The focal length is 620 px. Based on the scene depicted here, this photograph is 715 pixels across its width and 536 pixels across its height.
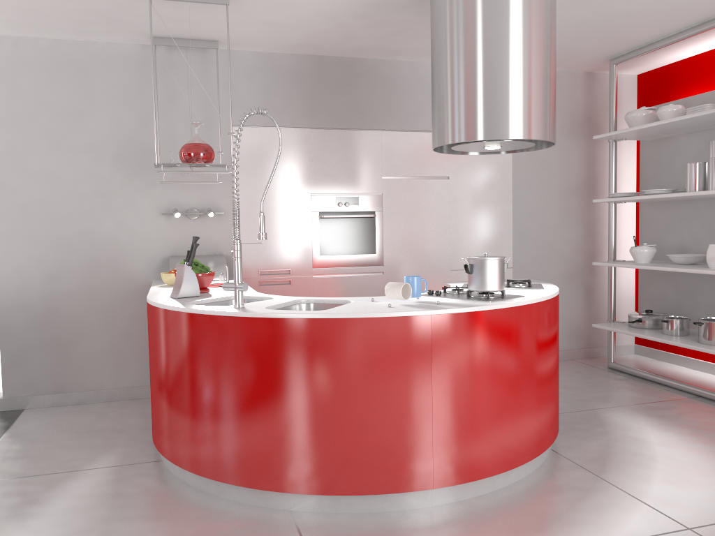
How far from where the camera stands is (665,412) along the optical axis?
403 centimetres

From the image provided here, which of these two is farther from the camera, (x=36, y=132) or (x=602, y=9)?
(x=36, y=132)

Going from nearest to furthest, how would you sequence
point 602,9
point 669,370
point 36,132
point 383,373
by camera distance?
point 383,373 < point 602,9 < point 36,132 < point 669,370

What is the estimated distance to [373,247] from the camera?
5.08 m

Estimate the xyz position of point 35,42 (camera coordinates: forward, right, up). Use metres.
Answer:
(4.30, -2.24, 1.57)

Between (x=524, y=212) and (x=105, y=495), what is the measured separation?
400 cm

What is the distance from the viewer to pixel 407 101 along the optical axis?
5.09 metres

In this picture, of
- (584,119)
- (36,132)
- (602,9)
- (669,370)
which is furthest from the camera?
(584,119)

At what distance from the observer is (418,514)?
267 centimetres

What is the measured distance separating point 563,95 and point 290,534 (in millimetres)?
4500

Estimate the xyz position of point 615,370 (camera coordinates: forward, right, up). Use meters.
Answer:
(5.20, 2.16, -0.86)

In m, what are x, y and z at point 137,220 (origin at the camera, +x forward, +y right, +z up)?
(4.55, -1.61, 0.35)

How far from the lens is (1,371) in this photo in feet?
14.9

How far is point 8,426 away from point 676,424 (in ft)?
13.8

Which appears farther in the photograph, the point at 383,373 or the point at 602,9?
the point at 602,9

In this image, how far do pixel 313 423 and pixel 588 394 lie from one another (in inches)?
104

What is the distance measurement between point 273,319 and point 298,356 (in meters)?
0.19

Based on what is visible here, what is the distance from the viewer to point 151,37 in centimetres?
349

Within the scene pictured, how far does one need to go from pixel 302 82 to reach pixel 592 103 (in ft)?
8.73

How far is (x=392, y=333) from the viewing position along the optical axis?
2.62 meters

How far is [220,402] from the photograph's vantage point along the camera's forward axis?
278cm

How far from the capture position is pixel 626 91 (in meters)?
5.69

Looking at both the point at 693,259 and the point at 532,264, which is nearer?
the point at 693,259
